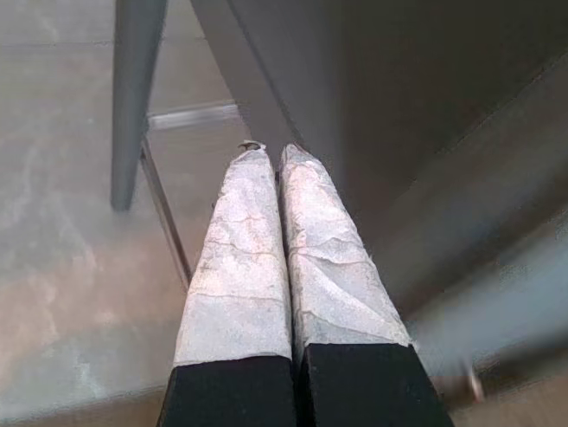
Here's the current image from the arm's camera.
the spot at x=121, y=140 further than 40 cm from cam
yep

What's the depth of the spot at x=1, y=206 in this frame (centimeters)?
The camera is 80.3 cm from the spot at x=1, y=206.

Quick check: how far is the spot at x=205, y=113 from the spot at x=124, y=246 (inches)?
Around 11.8 in, point to point.

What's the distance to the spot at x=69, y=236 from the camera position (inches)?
Somewhere near 31.9 in.

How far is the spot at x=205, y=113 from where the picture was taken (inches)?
Roughly 39.1 in.

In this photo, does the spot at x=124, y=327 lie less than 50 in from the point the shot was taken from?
yep

